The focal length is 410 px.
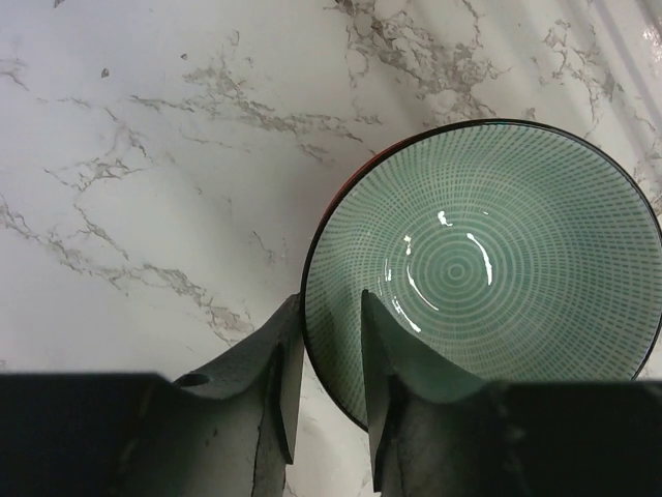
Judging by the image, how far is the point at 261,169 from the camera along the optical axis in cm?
19.5

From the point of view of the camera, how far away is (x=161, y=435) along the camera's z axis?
1.49 inches

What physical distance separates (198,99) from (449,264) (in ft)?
0.453

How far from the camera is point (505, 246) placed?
163 mm

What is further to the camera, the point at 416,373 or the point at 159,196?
the point at 159,196

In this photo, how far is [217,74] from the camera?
18.7cm

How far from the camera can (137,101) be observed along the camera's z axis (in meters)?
0.192

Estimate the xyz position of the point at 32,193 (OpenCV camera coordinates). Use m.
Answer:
(-0.155, -0.029, 0.205)

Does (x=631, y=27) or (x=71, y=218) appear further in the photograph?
(x=71, y=218)

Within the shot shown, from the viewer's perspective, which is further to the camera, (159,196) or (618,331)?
(159,196)

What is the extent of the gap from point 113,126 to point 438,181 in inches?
6.20

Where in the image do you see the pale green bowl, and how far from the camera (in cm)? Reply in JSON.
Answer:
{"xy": [486, 269], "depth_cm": 17.0}

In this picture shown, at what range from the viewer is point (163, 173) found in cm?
19.8

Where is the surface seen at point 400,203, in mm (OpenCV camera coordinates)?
(23, -17, 148)

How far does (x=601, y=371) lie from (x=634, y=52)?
0.137 metres

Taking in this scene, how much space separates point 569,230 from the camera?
5.64 inches

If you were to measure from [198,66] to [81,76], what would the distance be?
58mm

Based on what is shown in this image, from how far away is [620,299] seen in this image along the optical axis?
0.442 feet
